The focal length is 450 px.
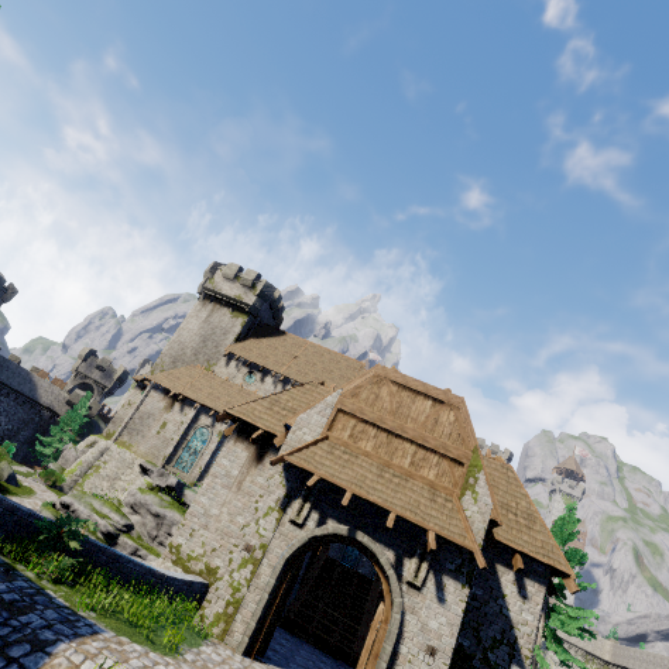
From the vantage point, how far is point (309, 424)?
14.8 m

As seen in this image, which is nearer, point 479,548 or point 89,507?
point 479,548

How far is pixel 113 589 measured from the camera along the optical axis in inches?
420

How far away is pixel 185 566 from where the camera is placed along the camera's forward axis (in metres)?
15.7

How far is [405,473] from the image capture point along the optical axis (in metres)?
14.0

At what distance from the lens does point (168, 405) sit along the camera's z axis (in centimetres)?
3738

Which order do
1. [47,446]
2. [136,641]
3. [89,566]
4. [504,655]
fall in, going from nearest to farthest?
[136,641] < [89,566] < [504,655] < [47,446]

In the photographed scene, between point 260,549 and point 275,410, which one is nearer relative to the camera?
point 260,549

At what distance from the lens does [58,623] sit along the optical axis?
25.7ft

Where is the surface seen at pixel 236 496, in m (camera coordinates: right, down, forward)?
(-3.63, 5.95, 16.70)

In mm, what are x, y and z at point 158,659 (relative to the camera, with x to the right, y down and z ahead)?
(-3341, 6163, 8648)

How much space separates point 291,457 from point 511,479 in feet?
30.7

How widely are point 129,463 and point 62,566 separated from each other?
27.1m

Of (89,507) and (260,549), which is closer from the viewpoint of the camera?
(260,549)

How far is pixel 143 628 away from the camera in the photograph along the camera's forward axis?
30.9 feet

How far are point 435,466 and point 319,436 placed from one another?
144 inches

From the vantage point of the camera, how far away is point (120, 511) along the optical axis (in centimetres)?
2018

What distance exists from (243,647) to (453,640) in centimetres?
541

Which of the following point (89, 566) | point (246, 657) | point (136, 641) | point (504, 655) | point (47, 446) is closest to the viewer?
point (136, 641)

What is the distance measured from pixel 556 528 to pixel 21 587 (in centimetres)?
2543

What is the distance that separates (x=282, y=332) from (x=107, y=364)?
2976cm

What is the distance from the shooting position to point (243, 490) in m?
16.8

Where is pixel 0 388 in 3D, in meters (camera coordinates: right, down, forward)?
(-39.76, 6.51, 52.29)
